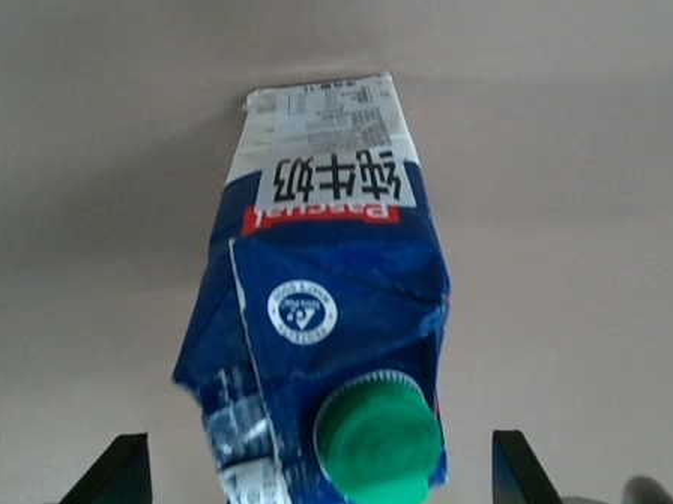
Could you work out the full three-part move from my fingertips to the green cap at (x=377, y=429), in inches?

Roughly 0.6 in right, 0.6 in up and 0.9 in back.

